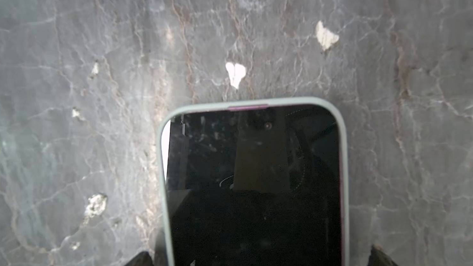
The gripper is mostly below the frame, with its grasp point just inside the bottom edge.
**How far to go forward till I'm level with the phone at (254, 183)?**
1.4 centimetres.

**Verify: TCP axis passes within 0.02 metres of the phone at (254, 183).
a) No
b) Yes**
a

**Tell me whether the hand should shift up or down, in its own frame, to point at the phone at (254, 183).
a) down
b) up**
b

